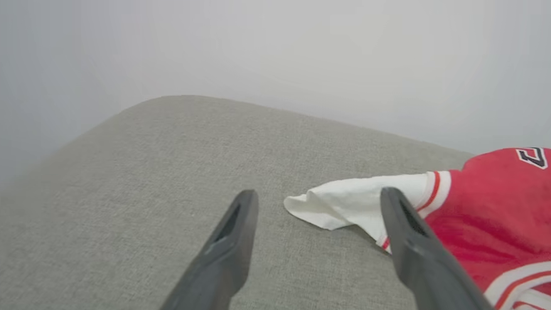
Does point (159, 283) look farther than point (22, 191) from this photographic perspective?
No

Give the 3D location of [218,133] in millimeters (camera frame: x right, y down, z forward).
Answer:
(-68, -26, 391)

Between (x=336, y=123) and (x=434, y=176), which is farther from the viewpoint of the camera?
(x=336, y=123)

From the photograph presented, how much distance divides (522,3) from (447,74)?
0.530 ft

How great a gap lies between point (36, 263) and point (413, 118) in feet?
1.948

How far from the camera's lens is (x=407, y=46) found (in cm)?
53.5

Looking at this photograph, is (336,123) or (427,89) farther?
(427,89)

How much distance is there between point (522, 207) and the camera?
217 mm

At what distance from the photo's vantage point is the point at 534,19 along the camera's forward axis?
45.9 cm

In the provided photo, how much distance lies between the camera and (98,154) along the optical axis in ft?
1.164

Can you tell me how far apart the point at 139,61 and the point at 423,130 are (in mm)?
611

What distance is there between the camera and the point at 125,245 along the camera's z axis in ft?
0.807

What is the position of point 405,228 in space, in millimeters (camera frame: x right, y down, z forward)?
(35, 20, 79)

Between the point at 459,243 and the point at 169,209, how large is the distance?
0.238 metres

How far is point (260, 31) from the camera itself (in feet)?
1.933

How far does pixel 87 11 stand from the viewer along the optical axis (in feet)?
2.153

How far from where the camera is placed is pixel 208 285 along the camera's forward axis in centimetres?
7.2

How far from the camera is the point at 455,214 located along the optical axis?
218 millimetres

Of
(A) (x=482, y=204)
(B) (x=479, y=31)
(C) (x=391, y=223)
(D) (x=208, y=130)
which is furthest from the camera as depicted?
(B) (x=479, y=31)

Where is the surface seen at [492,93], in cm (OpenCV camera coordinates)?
(41.3, -11.9, 53.6)

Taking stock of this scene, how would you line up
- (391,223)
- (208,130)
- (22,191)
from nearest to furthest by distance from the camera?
(391,223), (22,191), (208,130)

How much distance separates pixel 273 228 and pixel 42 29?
0.733m

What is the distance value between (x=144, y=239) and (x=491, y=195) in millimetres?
265
